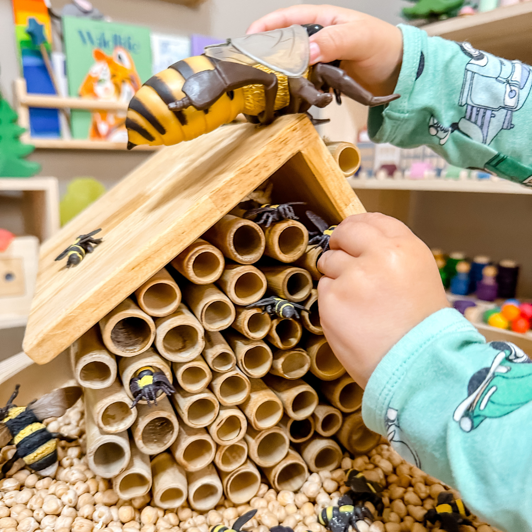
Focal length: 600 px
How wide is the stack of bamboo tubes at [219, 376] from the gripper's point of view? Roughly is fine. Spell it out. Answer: Thirteen centimetres.
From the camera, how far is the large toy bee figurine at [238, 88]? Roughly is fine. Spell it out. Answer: Twenty-six centimetres.
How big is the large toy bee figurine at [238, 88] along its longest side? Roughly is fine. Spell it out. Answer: Twelve centimetres.
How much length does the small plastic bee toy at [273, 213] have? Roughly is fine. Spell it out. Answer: Three centimetres.
